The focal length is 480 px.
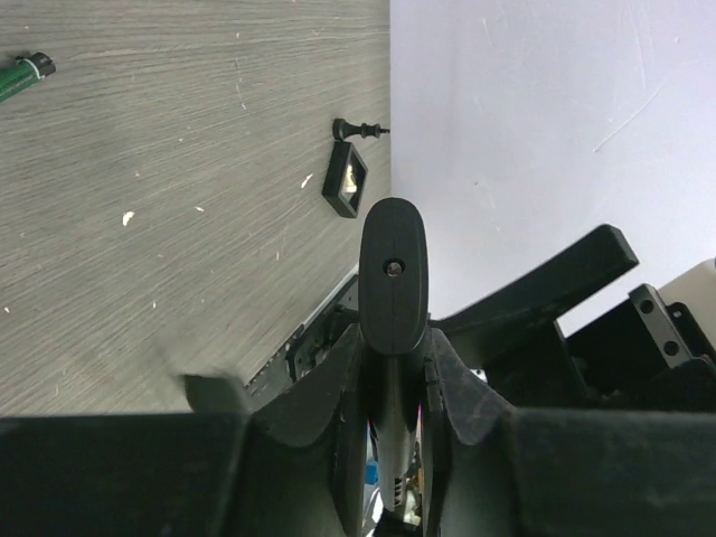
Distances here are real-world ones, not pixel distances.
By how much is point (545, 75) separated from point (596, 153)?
0.456 ft

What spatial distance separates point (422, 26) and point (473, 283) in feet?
1.402

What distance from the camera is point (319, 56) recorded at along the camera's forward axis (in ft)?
1.645

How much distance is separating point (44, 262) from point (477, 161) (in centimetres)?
62.7

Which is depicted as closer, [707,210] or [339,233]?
[339,233]

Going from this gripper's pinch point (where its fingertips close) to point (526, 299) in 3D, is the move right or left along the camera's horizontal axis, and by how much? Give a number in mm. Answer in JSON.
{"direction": "right", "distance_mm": 63}

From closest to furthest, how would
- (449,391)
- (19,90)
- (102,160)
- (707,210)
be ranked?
(449,391), (19,90), (102,160), (707,210)

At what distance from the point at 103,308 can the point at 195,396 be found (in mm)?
120

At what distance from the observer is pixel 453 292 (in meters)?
0.876

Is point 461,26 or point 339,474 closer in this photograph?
point 339,474

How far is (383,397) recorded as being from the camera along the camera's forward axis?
0.104 m

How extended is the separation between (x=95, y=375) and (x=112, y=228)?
0.287ft

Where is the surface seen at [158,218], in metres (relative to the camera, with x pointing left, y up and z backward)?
(0.130, 0.033, -0.329)

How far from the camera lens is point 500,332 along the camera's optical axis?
211mm

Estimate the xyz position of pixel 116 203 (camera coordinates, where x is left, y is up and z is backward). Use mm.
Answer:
(141, 39, -297)

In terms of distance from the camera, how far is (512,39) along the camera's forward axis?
0.660 meters

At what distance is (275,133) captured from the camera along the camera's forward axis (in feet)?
1.465

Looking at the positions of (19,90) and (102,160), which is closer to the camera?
(19,90)

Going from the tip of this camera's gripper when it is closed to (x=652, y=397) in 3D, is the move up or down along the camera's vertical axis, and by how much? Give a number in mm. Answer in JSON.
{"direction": "down", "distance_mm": 31}

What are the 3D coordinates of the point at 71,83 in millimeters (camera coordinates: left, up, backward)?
(147, 95, -260)

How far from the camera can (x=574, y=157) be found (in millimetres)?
702

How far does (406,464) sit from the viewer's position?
117mm

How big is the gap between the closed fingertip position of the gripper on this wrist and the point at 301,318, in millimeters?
401

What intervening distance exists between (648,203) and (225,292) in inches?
24.91

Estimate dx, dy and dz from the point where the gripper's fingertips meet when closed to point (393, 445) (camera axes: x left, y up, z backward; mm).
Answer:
(1, -23, 35)

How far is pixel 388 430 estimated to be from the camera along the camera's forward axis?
111 mm

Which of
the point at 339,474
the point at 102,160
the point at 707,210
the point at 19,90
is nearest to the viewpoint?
the point at 339,474
